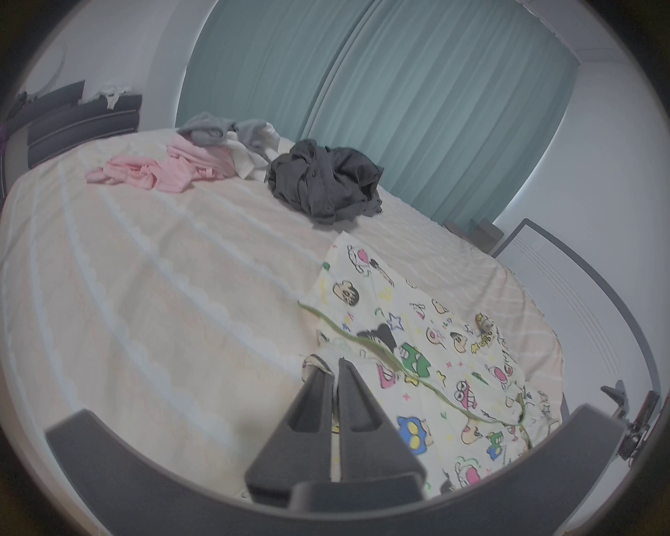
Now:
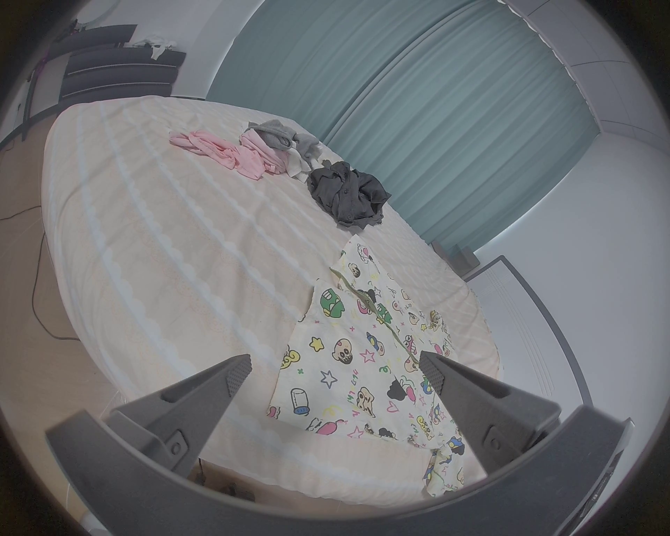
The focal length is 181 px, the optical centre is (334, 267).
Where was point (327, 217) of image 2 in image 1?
[297, 218]
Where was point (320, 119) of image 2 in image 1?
[291, 121]
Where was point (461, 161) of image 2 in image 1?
[453, 125]
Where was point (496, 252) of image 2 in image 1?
[518, 217]
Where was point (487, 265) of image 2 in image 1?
[512, 234]
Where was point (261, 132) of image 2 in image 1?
[187, 133]
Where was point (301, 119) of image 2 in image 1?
hidden
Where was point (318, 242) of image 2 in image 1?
[275, 260]
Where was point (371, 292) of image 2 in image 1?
[383, 329]
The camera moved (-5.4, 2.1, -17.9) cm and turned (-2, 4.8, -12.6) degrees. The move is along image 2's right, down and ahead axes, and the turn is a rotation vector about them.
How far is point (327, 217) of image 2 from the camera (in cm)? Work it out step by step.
In image 1: (297, 218)
Lens distortion: small
Without the rotation = (297, 218) rotated by (2, -4.8, 12.6) degrees = (293, 201)
Shift in x = 293 − 327 = -34 px
Pixels from centre = 293 − 334 = -41 px
Depth = (focal length × move right − pixels from centre × move ahead) ÷ shift = (181 × (-5.4) − (-41) × (-17.9)) ÷ (-34) = (-977.4 − 733.9) ÷ (-34) = -1711.3 ÷ (-34) = 50.3 cm
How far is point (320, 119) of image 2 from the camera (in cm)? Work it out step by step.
In image 1: (291, 121)
Lens distortion: too large to triangulate
Estimated depth ≈ 128.3 cm
